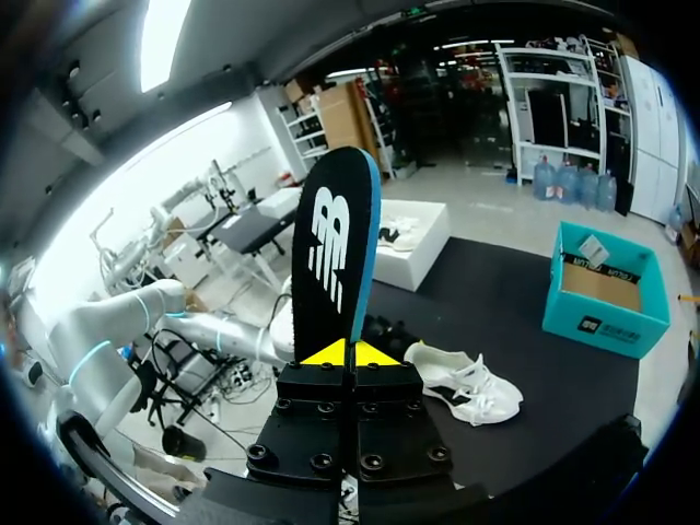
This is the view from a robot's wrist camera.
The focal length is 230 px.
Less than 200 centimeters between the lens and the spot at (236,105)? No.
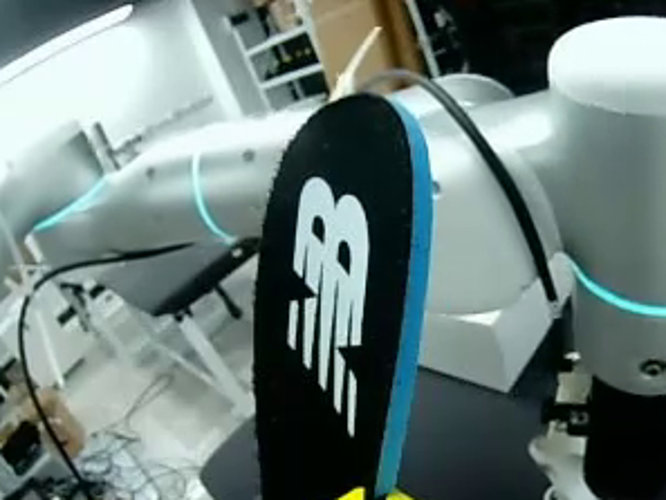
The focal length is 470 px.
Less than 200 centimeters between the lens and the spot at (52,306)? No.
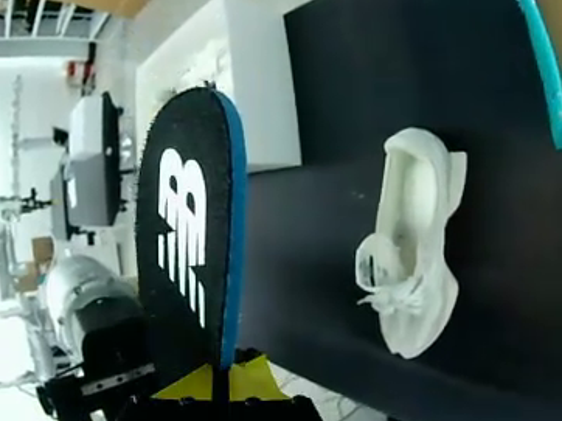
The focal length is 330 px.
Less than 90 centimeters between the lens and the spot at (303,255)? Yes.
